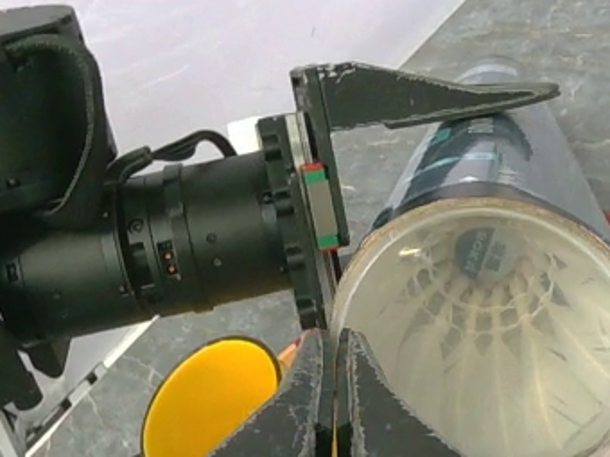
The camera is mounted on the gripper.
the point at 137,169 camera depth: 27.0 cm
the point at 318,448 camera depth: 8.7 cm
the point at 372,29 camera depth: 69.0 cm
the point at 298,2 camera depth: 63.9 cm
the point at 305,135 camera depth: 23.9 cm
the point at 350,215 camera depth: 54.2 cm
